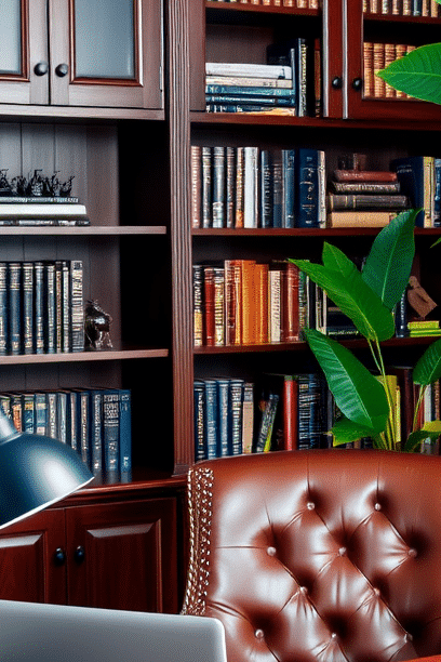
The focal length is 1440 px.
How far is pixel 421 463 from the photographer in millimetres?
2426

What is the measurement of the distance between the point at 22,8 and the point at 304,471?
1680 millimetres

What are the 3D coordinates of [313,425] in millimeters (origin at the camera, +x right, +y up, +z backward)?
(264, -267, -4044)

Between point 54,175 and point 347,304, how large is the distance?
0.88 meters

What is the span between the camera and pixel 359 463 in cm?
243

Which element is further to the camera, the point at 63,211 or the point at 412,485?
the point at 63,211

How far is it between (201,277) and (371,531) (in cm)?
162

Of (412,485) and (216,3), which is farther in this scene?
(216,3)

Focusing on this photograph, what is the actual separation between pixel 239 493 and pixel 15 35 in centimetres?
166

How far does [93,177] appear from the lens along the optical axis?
13.1ft

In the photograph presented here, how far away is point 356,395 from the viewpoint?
144 inches

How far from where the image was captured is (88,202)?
3.99 m

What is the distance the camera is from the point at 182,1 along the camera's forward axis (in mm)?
3715

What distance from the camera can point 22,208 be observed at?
3.70m

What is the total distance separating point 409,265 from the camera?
3.82 metres

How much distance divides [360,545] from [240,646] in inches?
10.3

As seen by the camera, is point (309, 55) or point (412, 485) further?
point (309, 55)

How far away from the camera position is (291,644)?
2.36 metres

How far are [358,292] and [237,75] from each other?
0.69 m

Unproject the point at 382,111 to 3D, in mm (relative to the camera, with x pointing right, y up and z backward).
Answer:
(451, 612, -3989)

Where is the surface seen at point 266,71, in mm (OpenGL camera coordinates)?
(126, 706, -3916)
